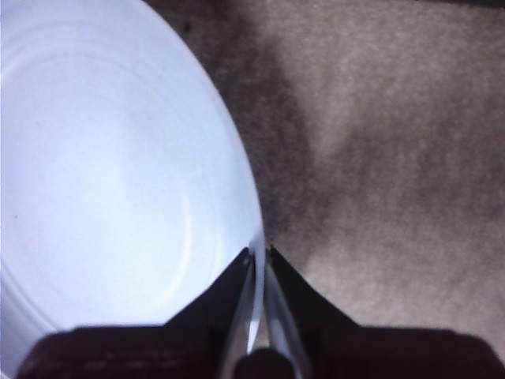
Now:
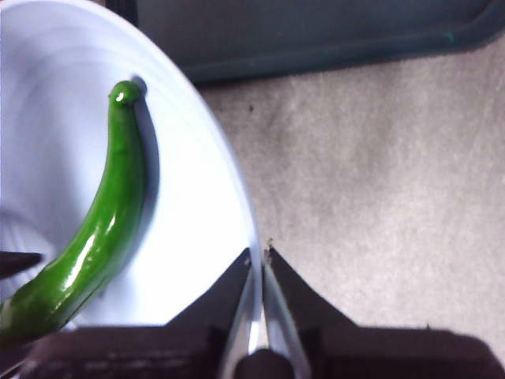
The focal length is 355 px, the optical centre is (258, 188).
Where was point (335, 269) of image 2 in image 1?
hidden
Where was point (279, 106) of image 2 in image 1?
[234, 36]
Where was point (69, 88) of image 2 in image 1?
out of view
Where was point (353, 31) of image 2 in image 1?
out of view
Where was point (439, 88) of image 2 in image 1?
out of view
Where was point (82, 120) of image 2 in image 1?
out of view
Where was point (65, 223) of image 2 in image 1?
out of view
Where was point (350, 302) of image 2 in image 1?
hidden
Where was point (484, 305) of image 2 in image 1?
out of view
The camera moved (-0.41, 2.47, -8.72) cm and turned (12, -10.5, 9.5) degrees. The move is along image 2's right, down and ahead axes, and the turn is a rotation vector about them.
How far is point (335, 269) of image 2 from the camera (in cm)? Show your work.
In image 1: hidden, so can't triangulate
Estimated depth: about 21.6 cm
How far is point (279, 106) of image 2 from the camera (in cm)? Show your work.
In image 1: (234, 36)
Lens distortion: small
Without the rotation = (234, 36) rotated by (-12, 10.5, -9.5) degrees = (281, 118)
Disparity in y = 118 - 106 = 12 px
Pixels from centre = 118 - 188 = -70 px
Depth = (focal length * move down - pixels from centre * move ahead) / disparity = (355 * 2.47 - (-70) * (-8.72)) / 12 = (876.85 - 610.4) / 12 = 266.45 / 12 = 22.2 cm
